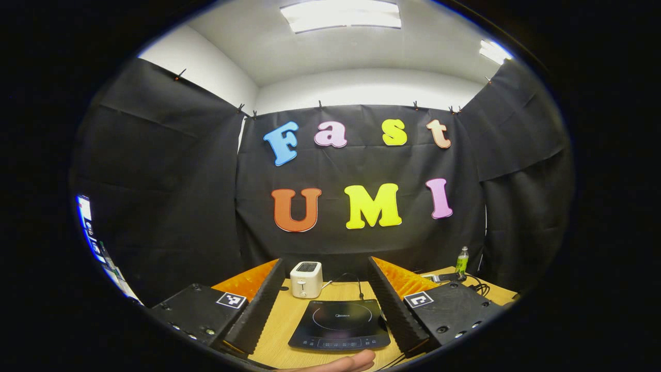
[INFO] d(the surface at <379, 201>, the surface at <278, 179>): 666 mm
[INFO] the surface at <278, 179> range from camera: 1039 mm
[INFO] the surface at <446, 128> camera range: 1080 mm
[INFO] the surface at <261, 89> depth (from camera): 2273 mm
